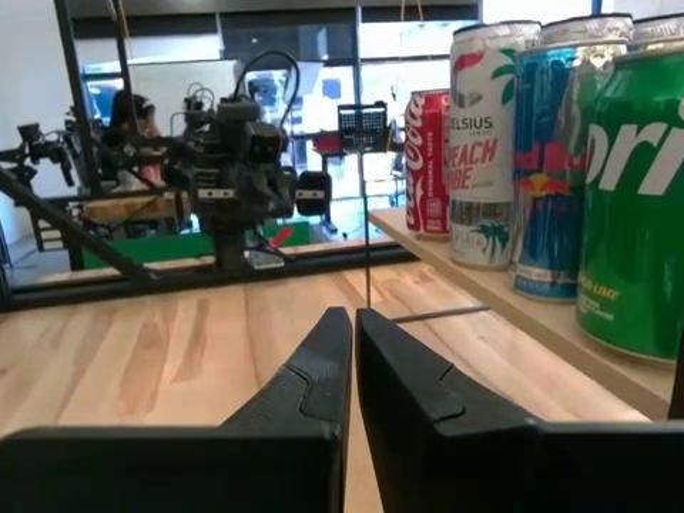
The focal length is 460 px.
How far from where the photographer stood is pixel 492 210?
0.301 meters

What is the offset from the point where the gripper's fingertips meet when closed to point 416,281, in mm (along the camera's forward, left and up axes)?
(583, -105, -18)

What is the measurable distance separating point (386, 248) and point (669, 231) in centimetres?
63.9

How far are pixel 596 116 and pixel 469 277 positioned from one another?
145mm

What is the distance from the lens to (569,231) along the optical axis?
0.245 m

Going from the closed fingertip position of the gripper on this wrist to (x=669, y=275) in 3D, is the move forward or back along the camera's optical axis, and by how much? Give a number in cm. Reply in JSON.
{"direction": "forward", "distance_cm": 6.1}

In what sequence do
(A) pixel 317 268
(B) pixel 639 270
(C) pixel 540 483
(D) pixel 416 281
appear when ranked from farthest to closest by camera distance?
(A) pixel 317 268
(D) pixel 416 281
(B) pixel 639 270
(C) pixel 540 483

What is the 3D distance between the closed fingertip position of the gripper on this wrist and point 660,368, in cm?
14.5

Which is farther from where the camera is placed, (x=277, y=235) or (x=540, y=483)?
(x=277, y=235)

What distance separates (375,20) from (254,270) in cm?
376.3

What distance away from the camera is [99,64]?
3449 mm

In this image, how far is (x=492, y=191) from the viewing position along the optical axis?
0.973ft

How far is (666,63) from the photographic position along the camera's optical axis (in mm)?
163

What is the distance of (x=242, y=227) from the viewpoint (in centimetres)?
71.4

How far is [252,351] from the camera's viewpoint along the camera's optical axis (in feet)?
1.683

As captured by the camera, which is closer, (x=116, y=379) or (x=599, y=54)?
(x=599, y=54)

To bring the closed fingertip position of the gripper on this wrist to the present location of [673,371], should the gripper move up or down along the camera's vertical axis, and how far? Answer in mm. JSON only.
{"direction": "down", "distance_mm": 26}

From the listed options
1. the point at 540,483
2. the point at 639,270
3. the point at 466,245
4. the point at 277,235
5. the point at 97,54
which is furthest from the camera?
the point at 97,54

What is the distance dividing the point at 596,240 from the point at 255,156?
18.04 inches

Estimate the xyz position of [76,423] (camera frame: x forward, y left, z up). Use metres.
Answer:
(0.396, 0.236, -0.148)

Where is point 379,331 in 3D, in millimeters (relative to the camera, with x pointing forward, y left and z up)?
(91, -7, -15)

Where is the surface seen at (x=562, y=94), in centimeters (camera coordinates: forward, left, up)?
(22.5, -10.5, 7.7)

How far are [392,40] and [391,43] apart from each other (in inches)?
0.99

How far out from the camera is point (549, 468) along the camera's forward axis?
0.037m

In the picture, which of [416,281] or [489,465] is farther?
[416,281]

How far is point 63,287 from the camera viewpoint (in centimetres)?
70.1

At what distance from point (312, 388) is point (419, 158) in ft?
1.088
